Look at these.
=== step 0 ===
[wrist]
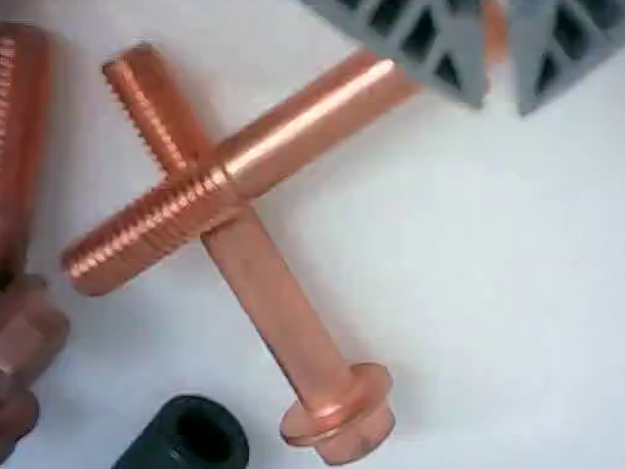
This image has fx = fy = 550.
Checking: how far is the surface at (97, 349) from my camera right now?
About 176 millimetres.

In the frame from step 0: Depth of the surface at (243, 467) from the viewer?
About 160 millimetres.

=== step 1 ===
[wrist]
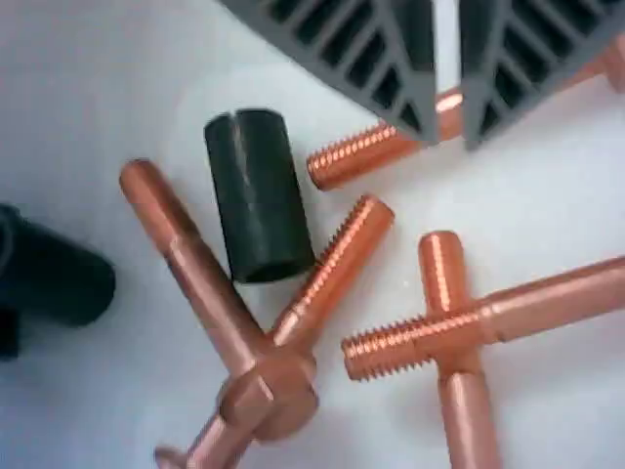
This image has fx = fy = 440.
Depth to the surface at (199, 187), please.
About 201 millimetres.

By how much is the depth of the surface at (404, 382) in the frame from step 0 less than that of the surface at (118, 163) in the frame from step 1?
35 millimetres.

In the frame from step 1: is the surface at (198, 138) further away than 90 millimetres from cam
Yes.

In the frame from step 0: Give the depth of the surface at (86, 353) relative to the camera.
About 175 millimetres.

